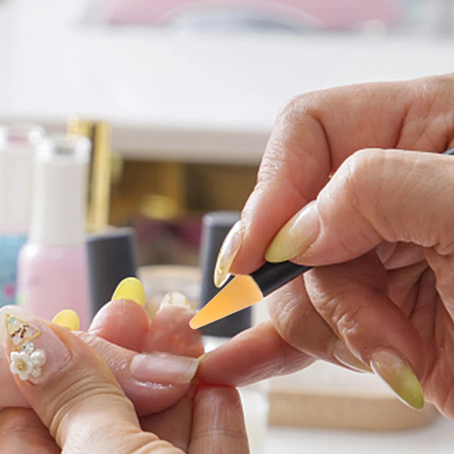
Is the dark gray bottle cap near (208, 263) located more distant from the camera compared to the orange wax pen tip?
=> Yes
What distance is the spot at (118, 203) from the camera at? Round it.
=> It's about 62 centimetres away.
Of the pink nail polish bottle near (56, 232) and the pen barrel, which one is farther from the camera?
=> The pink nail polish bottle is further away.
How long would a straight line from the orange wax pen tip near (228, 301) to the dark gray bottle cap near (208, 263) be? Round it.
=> It's about 13 centimetres.
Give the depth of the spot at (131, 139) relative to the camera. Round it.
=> 61 centimetres, roughly.
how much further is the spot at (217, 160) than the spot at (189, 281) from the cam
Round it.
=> I'd say 16 centimetres.
